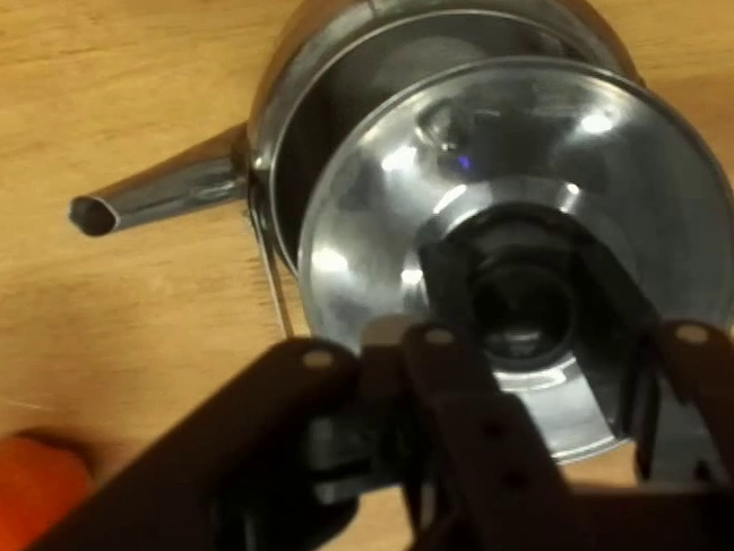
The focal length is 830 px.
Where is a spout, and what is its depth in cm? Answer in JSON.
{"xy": [191, 182], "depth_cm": 24.9}
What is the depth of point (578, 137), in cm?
16.2
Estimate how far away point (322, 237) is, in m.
0.172
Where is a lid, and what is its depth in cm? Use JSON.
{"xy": [534, 131], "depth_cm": 16.1}
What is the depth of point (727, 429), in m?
0.098
